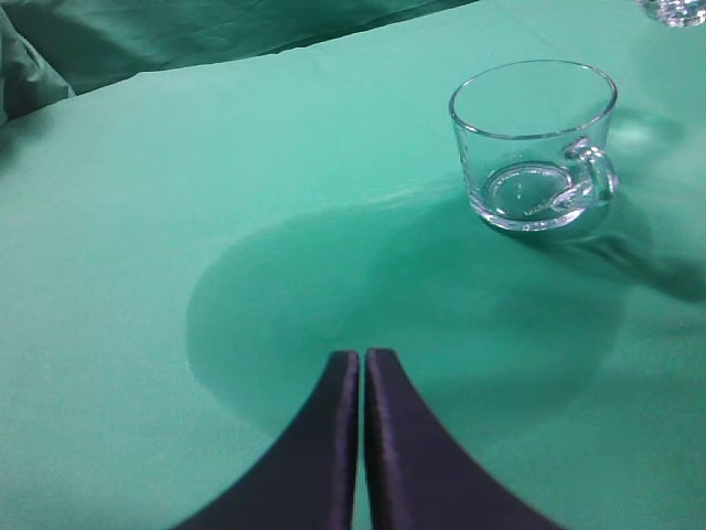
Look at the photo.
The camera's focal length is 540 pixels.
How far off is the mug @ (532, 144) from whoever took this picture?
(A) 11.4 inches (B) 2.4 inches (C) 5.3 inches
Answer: (A) 11.4 inches
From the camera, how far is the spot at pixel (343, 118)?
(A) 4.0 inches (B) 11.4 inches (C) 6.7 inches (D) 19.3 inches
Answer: (D) 19.3 inches
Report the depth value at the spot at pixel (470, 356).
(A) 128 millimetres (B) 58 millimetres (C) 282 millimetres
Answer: (C) 282 millimetres
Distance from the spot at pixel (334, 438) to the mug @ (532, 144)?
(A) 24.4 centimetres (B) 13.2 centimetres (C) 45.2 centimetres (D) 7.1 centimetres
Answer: (A) 24.4 centimetres
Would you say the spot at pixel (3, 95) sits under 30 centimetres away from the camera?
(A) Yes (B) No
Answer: (B) No
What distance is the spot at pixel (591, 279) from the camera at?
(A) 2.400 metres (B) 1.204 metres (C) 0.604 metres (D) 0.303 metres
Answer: (D) 0.303 metres
